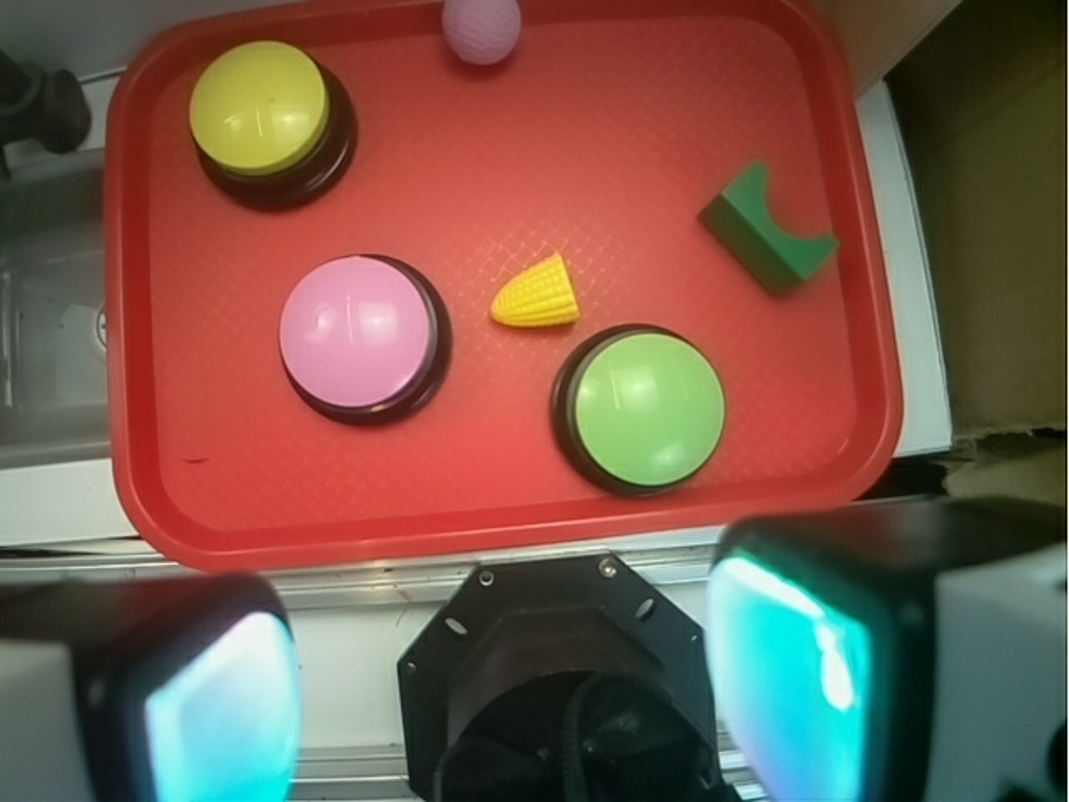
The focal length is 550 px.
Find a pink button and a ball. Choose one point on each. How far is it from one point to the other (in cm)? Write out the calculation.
Pink button: pixel (351, 335), depth ≈ 26.4 cm
Ball: pixel (480, 29), depth ≈ 27.7 cm
Gap in the image plane ≈ 17.3 cm
Depth gap = 27.7 - 26.4 = 1.3 cm
Straight-line distance = √(gap in the image plane² + depth gap²) = √(17.3² + 1.3²) = 17.3 cm
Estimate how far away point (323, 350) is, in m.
0.263
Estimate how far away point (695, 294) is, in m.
0.300
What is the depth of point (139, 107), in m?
0.289
